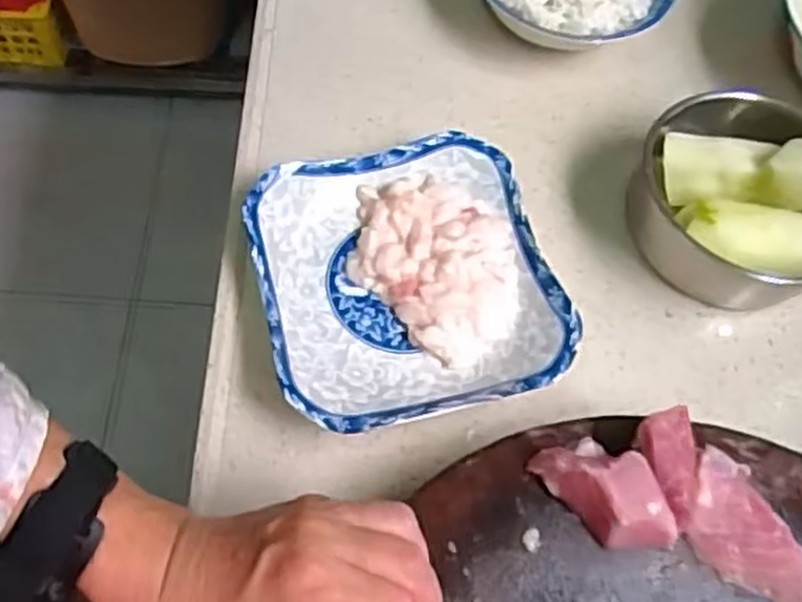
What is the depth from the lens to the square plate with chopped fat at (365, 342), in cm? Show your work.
Edges: (272, 361), (569, 296)
Real size across the view ≈ 19.2 cm
Size in the image = sqrt((569 - 272)^2 + (361 - 296)^2) = 304 px
Focal length ≈ 770 px
Distance from the camera = focal length * real size / size in the image = 770 * 19.2 / 304 = 48.6 cm
